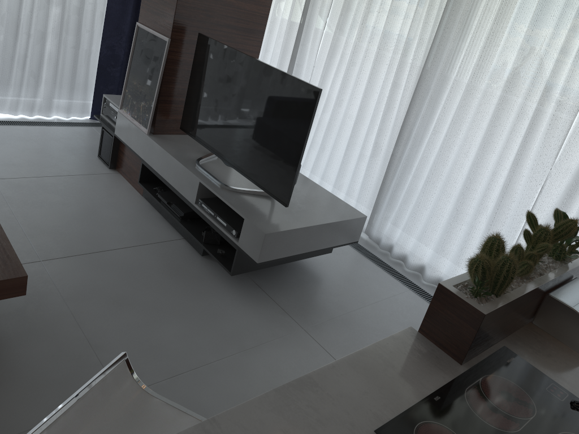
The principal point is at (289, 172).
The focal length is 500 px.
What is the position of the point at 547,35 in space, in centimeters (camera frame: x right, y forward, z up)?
(158, 307, 84)

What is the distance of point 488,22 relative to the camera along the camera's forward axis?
3.33m

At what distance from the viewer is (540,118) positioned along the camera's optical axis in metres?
3.07

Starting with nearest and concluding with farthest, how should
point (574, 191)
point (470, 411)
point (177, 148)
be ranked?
1. point (470, 411)
2. point (574, 191)
3. point (177, 148)

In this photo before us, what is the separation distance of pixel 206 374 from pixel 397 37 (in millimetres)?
2761

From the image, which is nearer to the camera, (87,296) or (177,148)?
(87,296)

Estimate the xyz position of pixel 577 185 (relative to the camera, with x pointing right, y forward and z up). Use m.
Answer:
(1.68, 2.90, -0.07)

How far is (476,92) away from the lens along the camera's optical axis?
11.1 feet

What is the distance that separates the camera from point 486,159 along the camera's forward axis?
334 centimetres

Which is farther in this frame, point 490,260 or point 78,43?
point 78,43

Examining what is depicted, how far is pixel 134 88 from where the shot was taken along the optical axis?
147 inches

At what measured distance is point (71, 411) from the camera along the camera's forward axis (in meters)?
1.18

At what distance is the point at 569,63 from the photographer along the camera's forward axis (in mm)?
2974

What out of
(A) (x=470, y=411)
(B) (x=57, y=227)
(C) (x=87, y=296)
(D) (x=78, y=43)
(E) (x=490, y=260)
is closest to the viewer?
(A) (x=470, y=411)

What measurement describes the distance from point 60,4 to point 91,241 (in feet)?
8.14

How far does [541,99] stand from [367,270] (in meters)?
1.63

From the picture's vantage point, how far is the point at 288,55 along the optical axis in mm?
4758

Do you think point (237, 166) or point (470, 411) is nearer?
point (470, 411)

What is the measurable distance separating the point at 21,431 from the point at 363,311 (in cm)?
196

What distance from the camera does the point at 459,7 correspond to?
344 centimetres

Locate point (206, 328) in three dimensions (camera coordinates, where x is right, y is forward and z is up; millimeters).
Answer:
(-436, 2612, -817)

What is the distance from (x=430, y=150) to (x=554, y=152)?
0.86 meters

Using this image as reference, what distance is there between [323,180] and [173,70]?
166 centimetres
